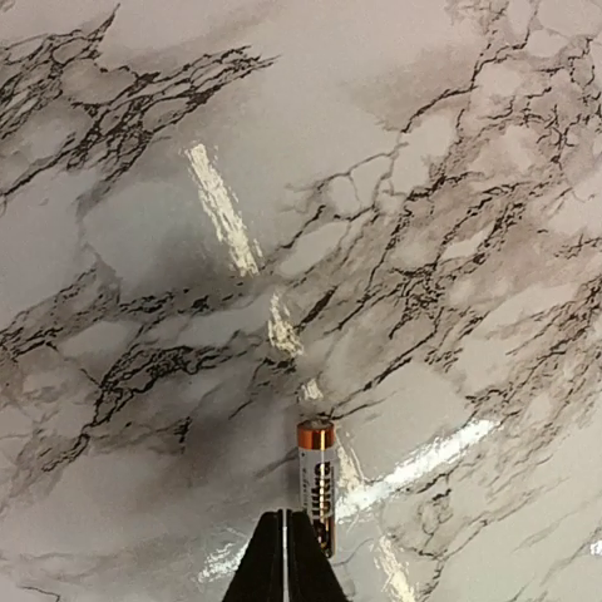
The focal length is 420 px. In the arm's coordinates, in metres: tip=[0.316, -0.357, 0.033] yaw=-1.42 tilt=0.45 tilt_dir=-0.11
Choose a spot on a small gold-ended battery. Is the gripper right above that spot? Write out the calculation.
Small gold-ended battery: at (316, 433)
Going straight down, the gripper lands at: (275, 490)
Error right in the picture ≈ 0.011 m
Error up in the picture ≈ 0.019 m
Picture right, in the arm's axes = (cos(yaw), sin(yaw)) = (cos(-1.42), sin(-1.42)) = (0.150, -0.989)
Picture up, in the arm's axes = (-sin(yaw), cos(yaw)) = (0.989, 0.150)
Move = error right * picture right + error up * picture up = 0.011 * (0.150, -0.989) + 0.019 * (0.989, 0.150) = (0.020, -0.008) m
New position = tip + move = (0.316, -0.357) + (0.020, -0.008) = (0.336, -0.365) m
Length of the move = sqrt(0.020^2 + (-0.008)^2) = 0.022 m
Lined up (within 0.02 m)? 0.022 >= 0.02, so no
